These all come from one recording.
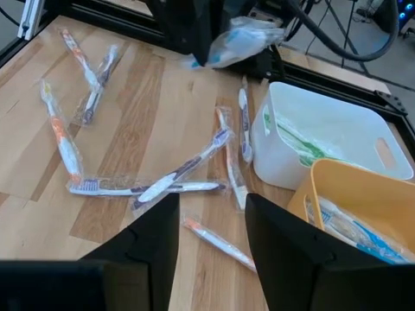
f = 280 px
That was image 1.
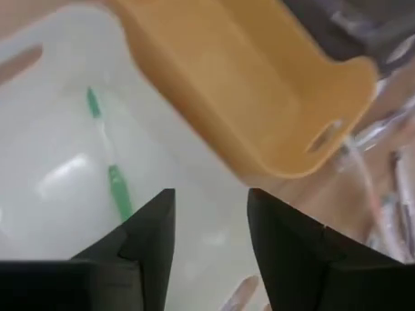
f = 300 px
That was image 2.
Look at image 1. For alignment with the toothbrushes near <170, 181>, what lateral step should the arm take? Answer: Left by 3.1 cm.
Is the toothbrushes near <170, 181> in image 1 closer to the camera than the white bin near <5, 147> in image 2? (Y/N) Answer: N.
